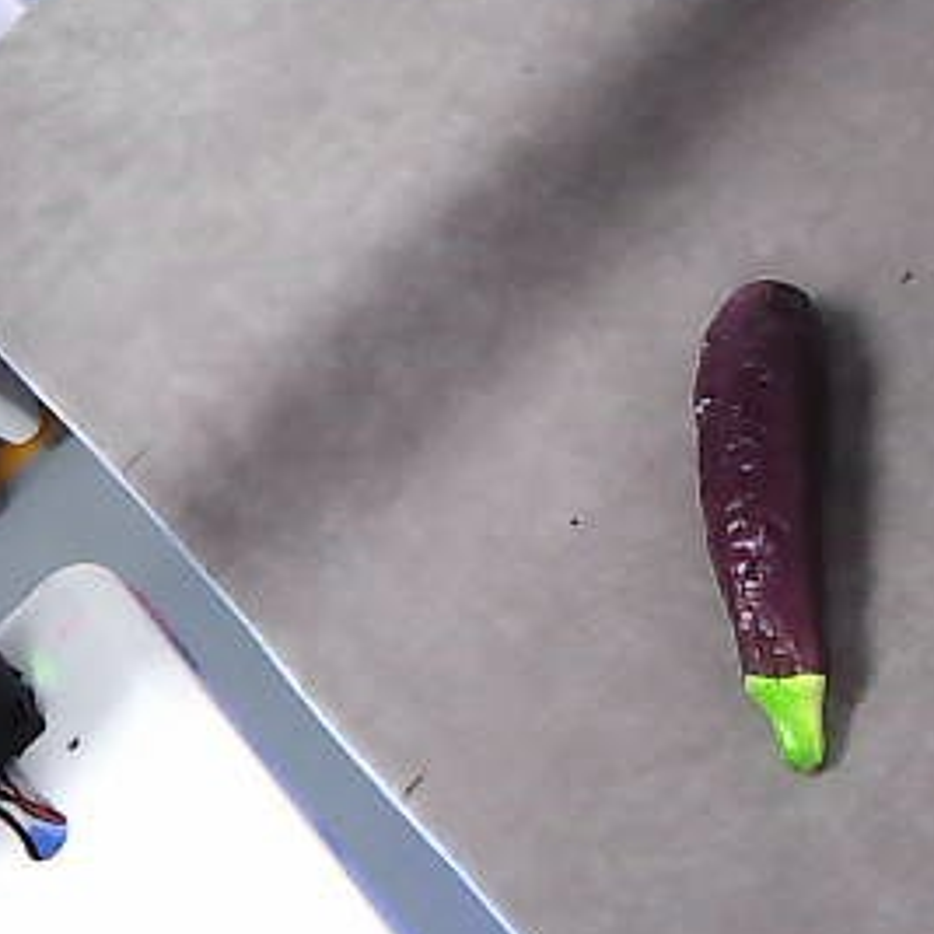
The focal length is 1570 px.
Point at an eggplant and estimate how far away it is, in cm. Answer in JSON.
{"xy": [764, 491], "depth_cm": 49.4}
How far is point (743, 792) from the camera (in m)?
0.49
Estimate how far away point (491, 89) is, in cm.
68.8
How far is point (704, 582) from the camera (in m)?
0.53
